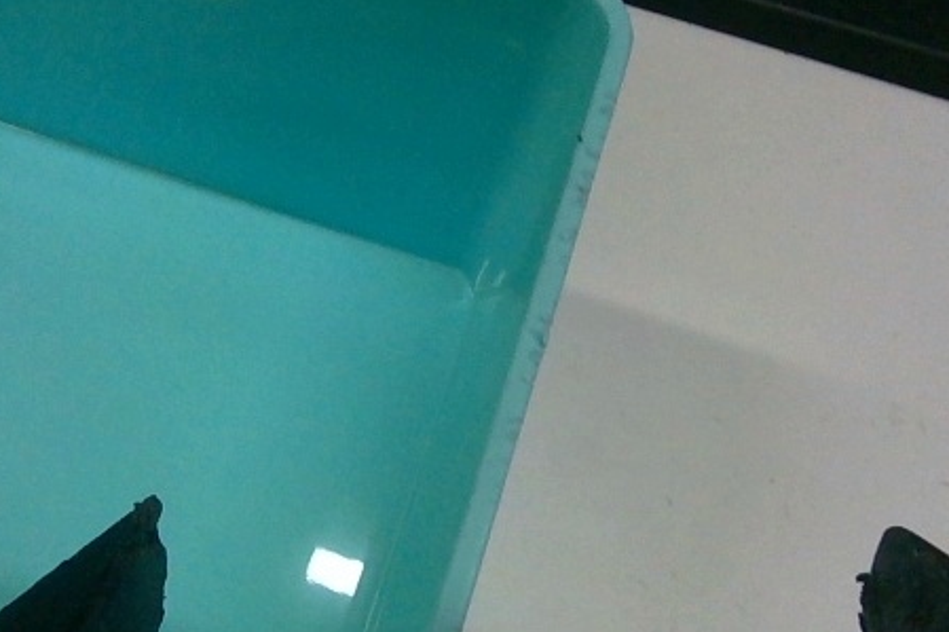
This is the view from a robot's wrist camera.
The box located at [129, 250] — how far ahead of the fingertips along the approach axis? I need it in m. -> About 0.126 metres
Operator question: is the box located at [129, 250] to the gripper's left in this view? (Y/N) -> Y
